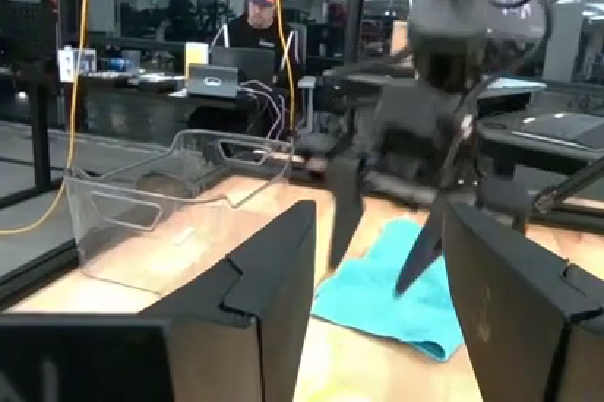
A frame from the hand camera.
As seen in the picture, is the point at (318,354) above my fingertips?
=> No.
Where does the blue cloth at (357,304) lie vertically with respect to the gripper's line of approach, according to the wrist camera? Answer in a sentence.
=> Move 24.9 cm down.
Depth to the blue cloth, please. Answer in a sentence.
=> The depth is 46.1 cm.
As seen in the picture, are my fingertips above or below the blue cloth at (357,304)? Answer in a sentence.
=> The fingertips appear above the blue cloth at (357,304) in the picture.
